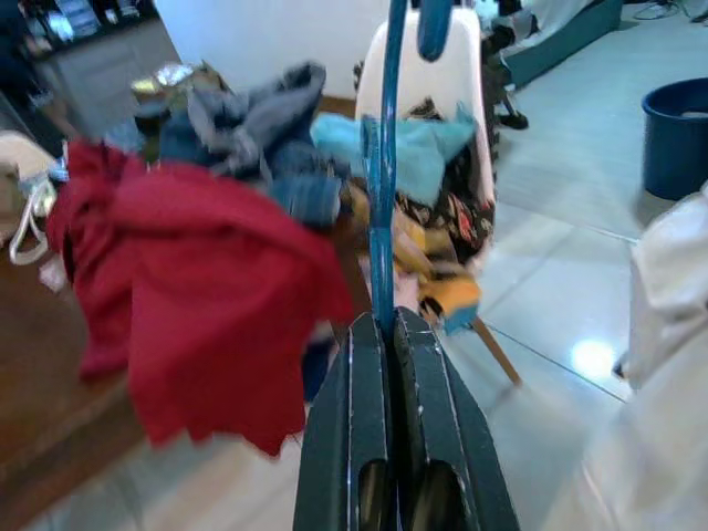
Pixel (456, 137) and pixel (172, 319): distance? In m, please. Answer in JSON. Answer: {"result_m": 0.535}
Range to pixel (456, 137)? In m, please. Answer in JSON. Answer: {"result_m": 0.730}
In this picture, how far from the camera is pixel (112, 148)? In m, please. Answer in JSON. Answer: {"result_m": 0.566}
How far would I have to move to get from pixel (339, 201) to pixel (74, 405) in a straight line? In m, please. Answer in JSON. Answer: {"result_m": 0.282}
